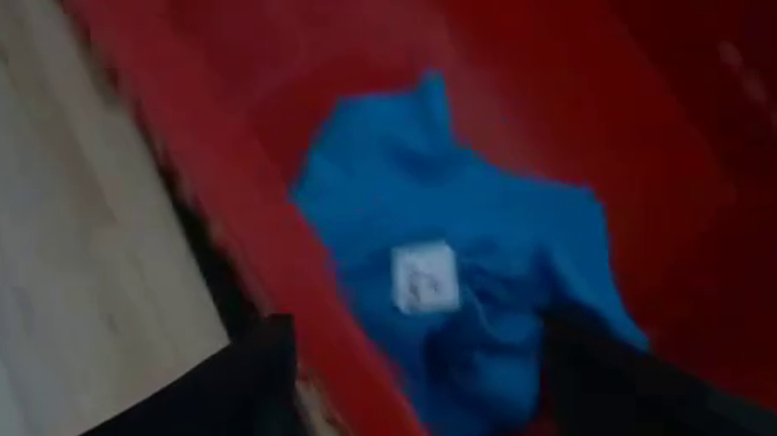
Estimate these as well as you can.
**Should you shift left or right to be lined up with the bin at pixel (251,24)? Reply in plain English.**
Left.

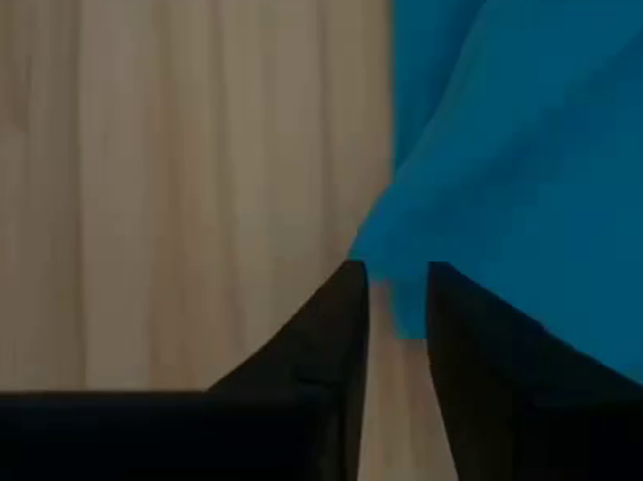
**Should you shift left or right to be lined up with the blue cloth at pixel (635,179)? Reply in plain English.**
Right.

